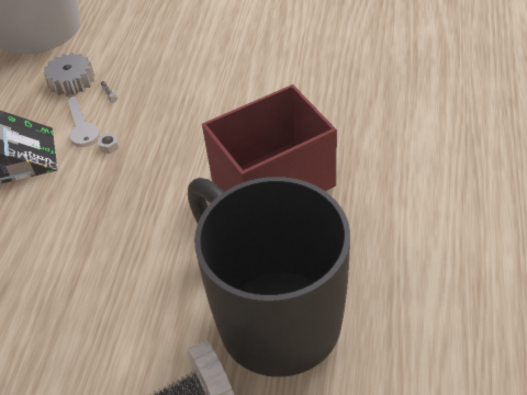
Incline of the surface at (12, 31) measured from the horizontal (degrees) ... 83 deg
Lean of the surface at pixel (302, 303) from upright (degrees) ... 0 deg
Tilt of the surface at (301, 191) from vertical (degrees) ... 1 deg
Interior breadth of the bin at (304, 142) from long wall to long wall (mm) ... 48 millimeters
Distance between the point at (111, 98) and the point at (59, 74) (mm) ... 45 millimeters
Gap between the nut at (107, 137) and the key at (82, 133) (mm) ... 4 millimeters
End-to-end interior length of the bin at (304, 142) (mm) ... 63 millimeters
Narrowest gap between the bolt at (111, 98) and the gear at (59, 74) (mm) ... 8 millimeters
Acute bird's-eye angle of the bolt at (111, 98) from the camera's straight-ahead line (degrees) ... 25 deg
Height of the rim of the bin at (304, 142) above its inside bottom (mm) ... 51 millimeters
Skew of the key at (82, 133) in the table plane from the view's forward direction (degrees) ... 16 deg
